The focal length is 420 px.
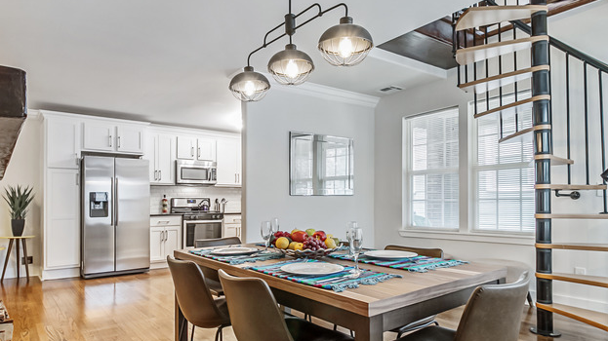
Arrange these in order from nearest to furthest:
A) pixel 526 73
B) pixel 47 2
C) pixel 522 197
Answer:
pixel 47 2 → pixel 526 73 → pixel 522 197

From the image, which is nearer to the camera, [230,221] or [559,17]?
[559,17]

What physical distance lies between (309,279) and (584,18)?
3.48 metres

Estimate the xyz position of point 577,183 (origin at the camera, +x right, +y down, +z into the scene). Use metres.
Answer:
(2.32, 0.11, 3.64)

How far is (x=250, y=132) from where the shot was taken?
14.2 ft

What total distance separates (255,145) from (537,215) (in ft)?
8.52

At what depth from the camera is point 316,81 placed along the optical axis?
182 inches

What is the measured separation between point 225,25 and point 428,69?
2.36m

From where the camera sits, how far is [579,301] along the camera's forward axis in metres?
3.62

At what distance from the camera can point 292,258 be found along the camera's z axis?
7.48 feet

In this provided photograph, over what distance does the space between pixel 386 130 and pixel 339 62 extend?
10.4ft

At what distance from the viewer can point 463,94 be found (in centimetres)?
448

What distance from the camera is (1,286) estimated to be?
5013mm

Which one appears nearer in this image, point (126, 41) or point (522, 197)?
point (126, 41)

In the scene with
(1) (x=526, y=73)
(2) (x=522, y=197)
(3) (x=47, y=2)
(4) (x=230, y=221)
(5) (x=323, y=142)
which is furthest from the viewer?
(4) (x=230, y=221)

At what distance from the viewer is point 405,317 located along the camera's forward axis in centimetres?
156

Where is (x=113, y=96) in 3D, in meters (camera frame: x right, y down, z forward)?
(-2.27, -0.88, 4.96)

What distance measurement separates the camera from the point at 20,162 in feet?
18.7

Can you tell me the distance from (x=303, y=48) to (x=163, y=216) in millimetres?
3980

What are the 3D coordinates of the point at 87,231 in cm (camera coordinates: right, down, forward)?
(-284, 80, 549)

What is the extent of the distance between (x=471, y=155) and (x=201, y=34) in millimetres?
2953

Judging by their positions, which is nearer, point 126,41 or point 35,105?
point 126,41

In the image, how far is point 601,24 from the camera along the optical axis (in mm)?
3512
